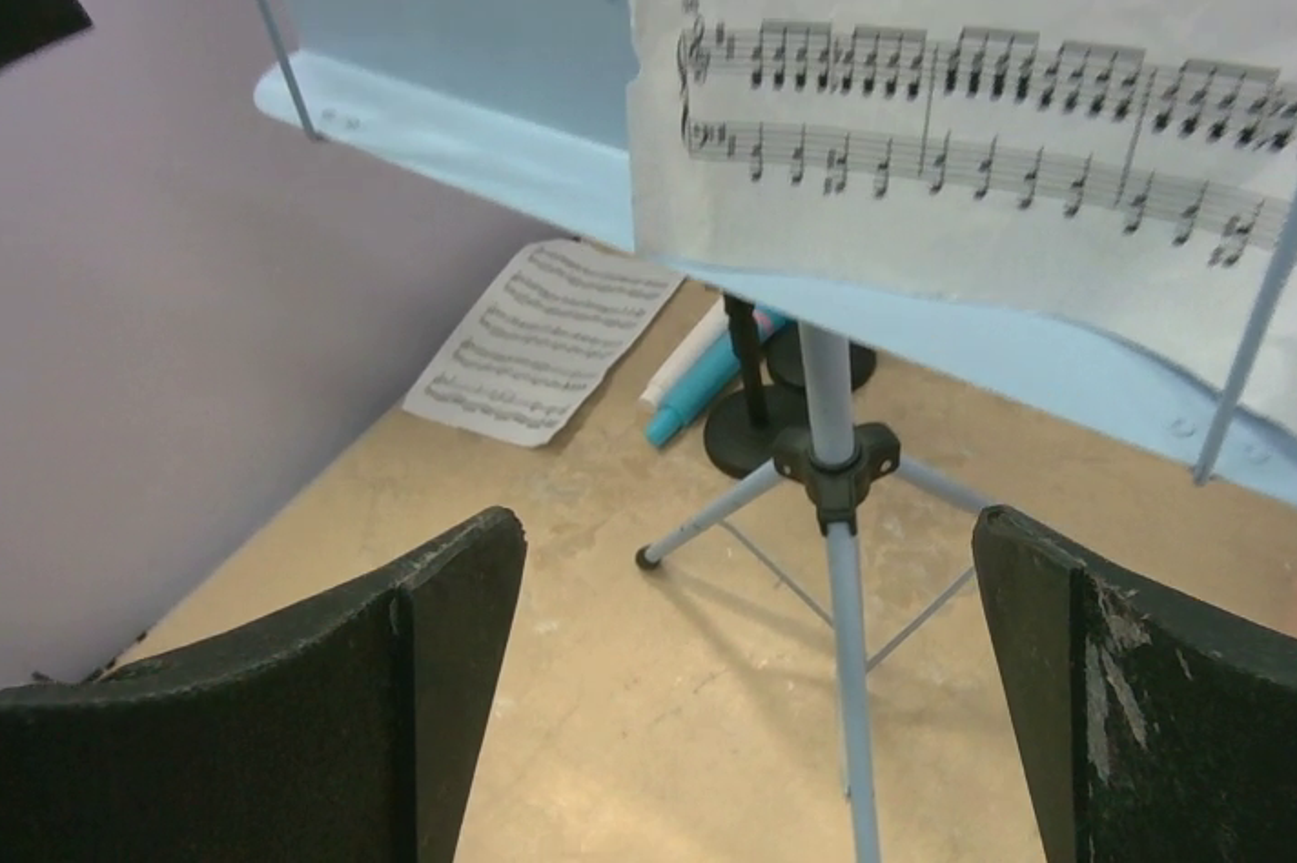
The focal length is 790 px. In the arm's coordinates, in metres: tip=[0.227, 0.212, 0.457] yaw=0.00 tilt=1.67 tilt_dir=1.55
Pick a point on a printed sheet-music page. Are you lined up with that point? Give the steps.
Printed sheet-music page: pixel (1011, 148)
Going straight down, the gripper lands: below the image
Gap right in the image ≈ 0.060 m
Gap up in the image ≈ 0.061 m
Image right, in the arm's axes = (cos(yaw), sin(yaw)) = (cos(0.00), sin(0.00)) = (1.000, 0.000)
Image up, in the arm's axes = (-sin(yaw), cos(yaw)) = (0.000, 1.000)
Move = gap right * image right + gap up * image up = 0.060 * (1.000, 0.000) + 0.061 * (0.000, 1.000) = (0.060, 0.061) m
New position = tip + move = (0.227, 0.212) + (0.060, 0.061) = (0.287, 0.273) m
Distance to move = sqrt(0.060^2 + 0.061^2) = 0.086 m
Lined up (within 0.02 m)? 0.086 >= 0.02, so no
